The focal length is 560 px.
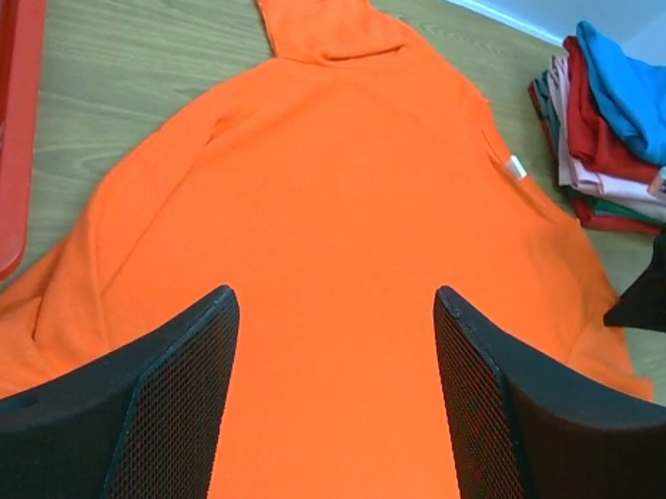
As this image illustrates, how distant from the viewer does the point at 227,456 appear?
0.349m

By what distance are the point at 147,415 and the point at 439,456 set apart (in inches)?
15.11

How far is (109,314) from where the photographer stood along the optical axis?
348 mm

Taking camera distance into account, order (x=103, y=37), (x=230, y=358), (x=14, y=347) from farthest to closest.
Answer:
1. (x=103, y=37)
2. (x=14, y=347)
3. (x=230, y=358)

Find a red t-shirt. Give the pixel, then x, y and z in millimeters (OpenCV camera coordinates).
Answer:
(595, 127), at (307, -143, 633)

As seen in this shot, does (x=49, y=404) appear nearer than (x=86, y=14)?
Yes

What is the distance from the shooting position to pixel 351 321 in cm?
43.8

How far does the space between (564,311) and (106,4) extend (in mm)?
519

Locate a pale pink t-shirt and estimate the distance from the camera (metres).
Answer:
(623, 183), 0.632 metres

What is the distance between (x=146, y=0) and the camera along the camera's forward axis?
18.13 inches

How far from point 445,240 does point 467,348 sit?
0.436 metres

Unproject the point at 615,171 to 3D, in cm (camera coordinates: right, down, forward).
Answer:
(32.4, -8.9, 62.2)

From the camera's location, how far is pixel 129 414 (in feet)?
0.266

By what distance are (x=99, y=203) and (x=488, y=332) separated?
1.025ft

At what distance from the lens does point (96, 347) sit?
32.6cm

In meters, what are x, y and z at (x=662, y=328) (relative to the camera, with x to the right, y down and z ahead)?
(0.341, 0.082, 0.564)

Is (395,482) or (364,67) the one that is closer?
(395,482)

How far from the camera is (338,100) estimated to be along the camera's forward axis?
533 mm

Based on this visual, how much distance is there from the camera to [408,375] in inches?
17.53
